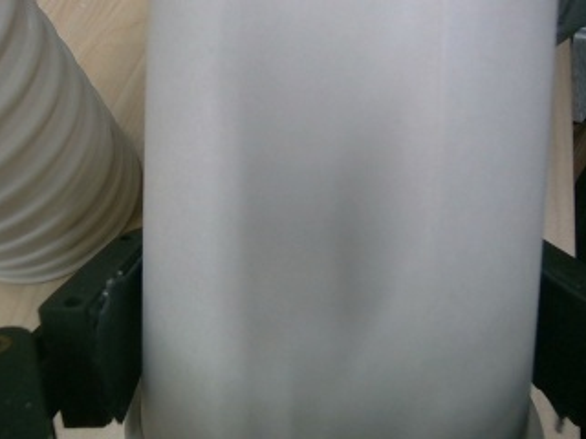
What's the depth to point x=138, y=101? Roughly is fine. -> 0.21 metres
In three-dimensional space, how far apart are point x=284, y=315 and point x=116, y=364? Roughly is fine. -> 0.04 metres
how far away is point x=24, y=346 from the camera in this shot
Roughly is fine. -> 0.06 metres
